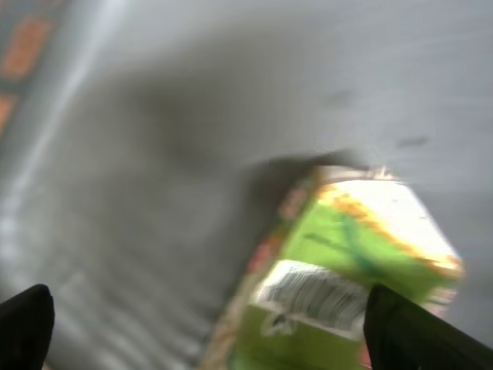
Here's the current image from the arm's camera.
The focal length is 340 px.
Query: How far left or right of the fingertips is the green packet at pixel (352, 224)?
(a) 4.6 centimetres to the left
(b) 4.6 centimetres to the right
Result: (b)
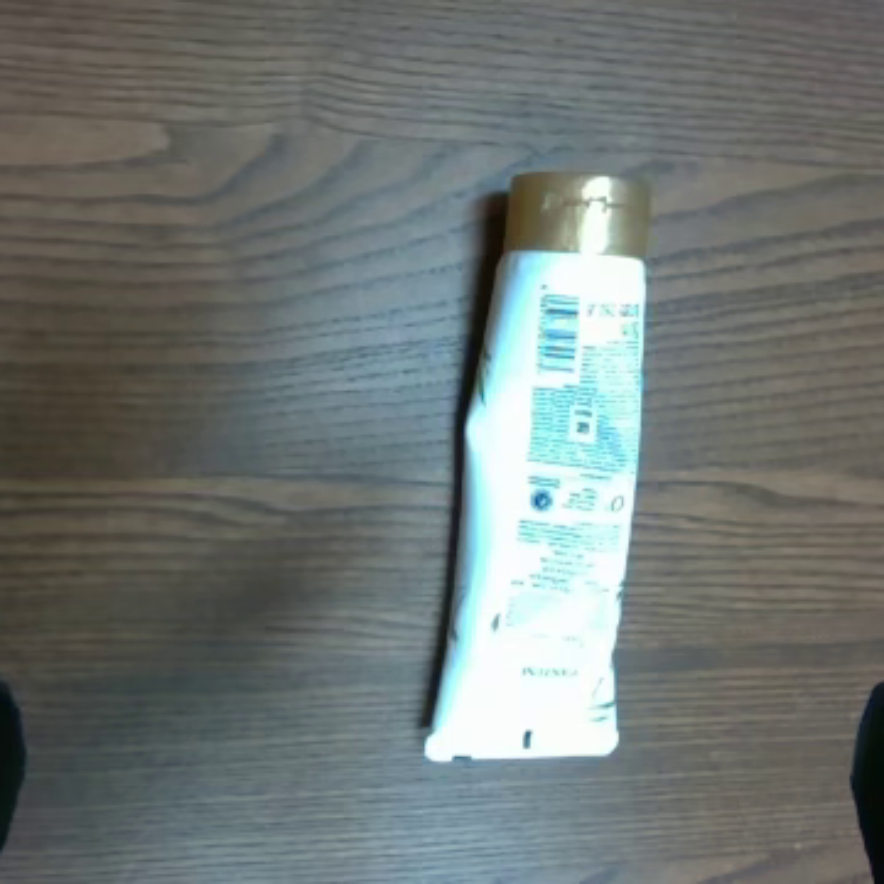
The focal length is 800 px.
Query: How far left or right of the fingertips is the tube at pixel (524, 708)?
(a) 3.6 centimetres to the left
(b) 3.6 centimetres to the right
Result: (b)
